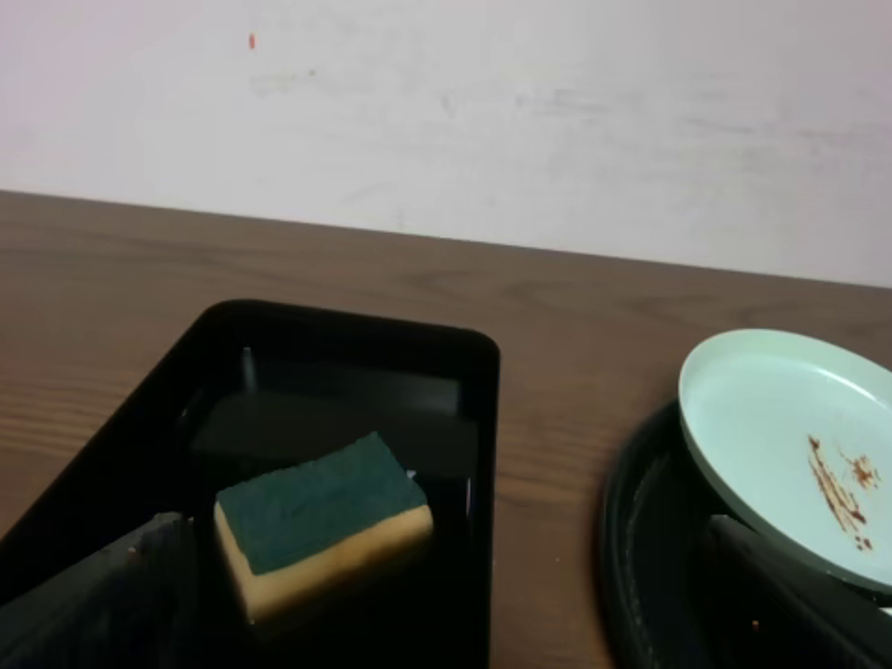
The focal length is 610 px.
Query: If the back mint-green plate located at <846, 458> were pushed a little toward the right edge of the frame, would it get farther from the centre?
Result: yes
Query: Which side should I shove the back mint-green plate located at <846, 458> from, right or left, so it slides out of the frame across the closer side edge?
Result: left
